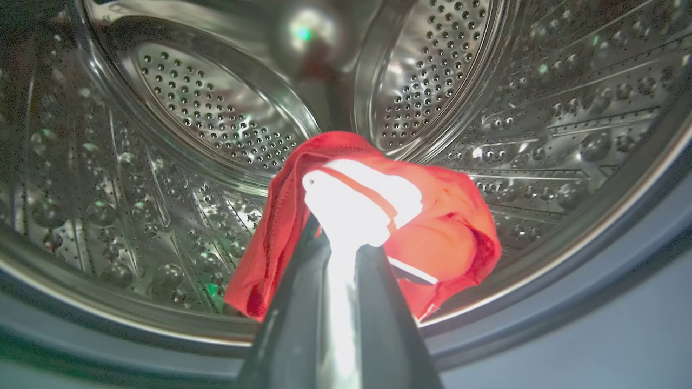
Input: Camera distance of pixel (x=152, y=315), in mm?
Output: 167 millimeters
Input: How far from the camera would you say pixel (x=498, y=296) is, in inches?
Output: 7.9 inches
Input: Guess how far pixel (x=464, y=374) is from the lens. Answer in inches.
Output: 7.0 inches
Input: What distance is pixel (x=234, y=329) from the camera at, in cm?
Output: 19.9 centimeters
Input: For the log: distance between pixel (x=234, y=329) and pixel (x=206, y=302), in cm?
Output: 3.1 centimeters
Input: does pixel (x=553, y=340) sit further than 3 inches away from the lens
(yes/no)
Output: yes
